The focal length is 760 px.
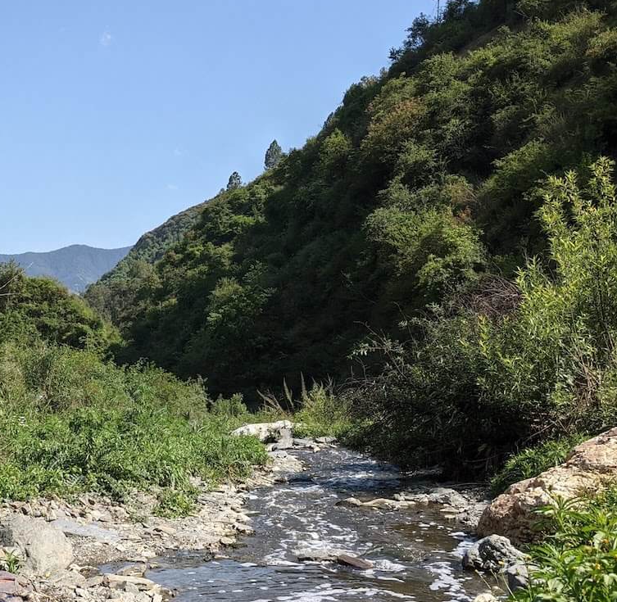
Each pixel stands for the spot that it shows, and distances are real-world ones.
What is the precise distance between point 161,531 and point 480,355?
5740 mm

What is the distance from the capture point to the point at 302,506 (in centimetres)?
1226

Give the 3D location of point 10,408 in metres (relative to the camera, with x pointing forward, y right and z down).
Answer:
(13.68, -5.53, 1.99)

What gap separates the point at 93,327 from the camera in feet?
123

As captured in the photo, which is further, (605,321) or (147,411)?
(147,411)

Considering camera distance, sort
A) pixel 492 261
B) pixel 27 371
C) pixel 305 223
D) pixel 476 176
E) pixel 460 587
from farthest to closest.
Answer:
pixel 305 223 > pixel 476 176 > pixel 492 261 > pixel 27 371 > pixel 460 587

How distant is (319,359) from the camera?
32.6 m

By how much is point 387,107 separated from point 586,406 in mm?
30106

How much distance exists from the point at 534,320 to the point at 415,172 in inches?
926

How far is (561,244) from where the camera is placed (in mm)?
11457

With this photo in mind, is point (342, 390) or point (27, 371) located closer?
point (27, 371)

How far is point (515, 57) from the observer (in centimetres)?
3172

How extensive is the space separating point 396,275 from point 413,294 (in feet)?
5.82

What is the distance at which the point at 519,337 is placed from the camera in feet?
37.6

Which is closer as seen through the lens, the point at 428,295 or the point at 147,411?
the point at 147,411

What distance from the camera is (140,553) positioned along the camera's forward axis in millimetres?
8919

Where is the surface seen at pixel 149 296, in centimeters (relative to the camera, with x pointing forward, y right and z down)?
(5282, -1121, -28)

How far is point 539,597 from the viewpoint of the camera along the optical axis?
9.29 feet

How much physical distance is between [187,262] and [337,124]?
47.0 ft

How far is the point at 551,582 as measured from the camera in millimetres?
2879

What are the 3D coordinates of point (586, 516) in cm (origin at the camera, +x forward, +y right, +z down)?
(324, 117, 91)

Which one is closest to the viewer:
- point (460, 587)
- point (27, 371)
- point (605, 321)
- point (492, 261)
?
point (460, 587)

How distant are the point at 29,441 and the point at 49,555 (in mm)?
4335
